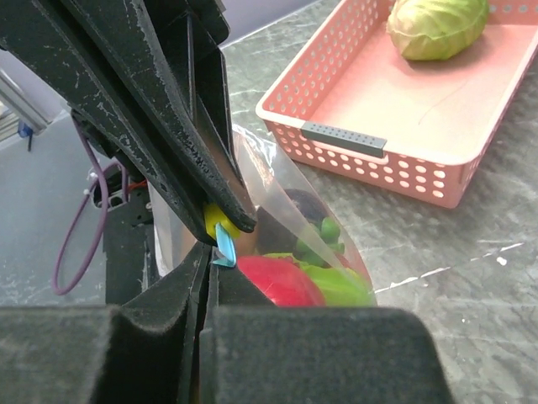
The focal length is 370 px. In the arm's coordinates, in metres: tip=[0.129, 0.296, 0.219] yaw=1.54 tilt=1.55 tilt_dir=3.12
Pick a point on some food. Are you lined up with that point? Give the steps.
Food: at (435, 27)
Going straight down, the gripper lands at: (211, 246)
Error right in the picture ≈ 0.193 m
Error up in the picture ≈ 0.308 m
Picture right, in the arm's axes = (cos(yaw), sin(yaw)) = (cos(1.54), sin(1.54)) = (0.031, 1.000)
Picture up, in the arm's axes = (-sin(yaw), cos(yaw)) = (-1.000, 0.031)
Move = error right × picture right + error up × picture up = 0.193 × (0.031, 1.000) + 0.308 × (-1.000, 0.031) = (-0.302, 0.203) m
New position = tip + move = (0.129, 0.296) + (-0.302, 0.203) = (-0.173, 0.499) m
Distance to move = √((-0.302)² + 0.203²) = 0.364 m
Lined up (within 0.02 m)? 0.364 ≥ 0.02, so no
